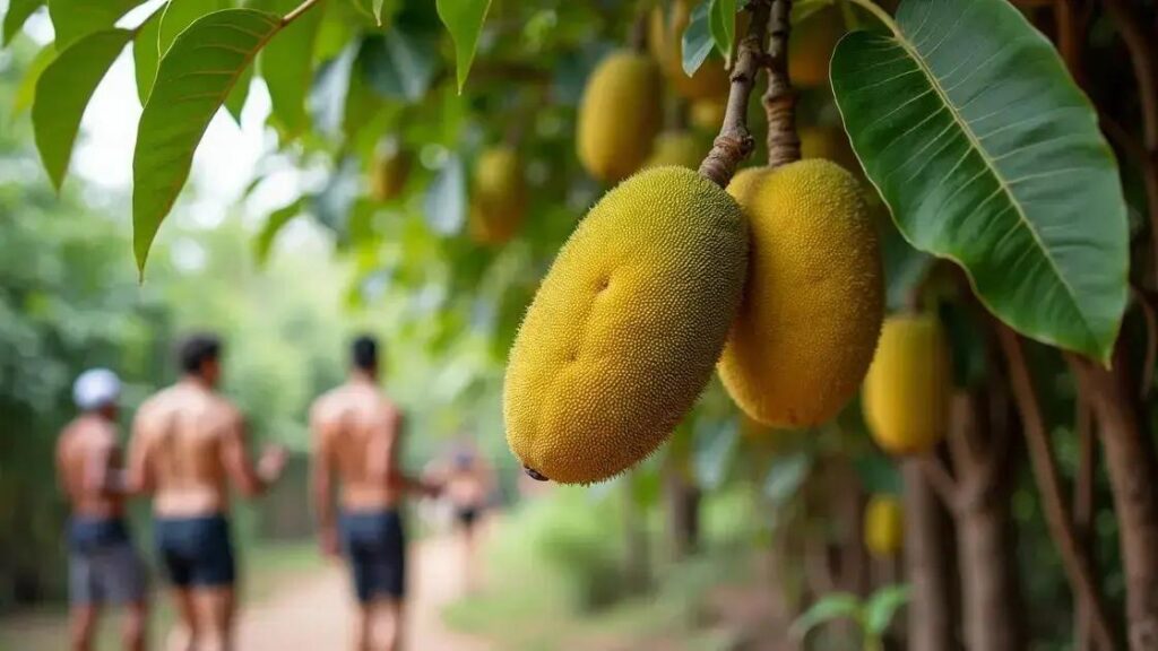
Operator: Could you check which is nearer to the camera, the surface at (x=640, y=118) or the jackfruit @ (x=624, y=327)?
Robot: The jackfruit @ (x=624, y=327).
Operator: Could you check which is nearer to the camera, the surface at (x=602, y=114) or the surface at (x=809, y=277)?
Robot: The surface at (x=809, y=277).
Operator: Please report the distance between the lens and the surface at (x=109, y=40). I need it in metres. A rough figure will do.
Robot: 1.8 m.
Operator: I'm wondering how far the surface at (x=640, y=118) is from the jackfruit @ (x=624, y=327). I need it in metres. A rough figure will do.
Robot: 0.7 m.
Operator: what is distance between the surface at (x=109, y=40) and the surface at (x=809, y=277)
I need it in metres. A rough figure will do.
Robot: 0.8 m.
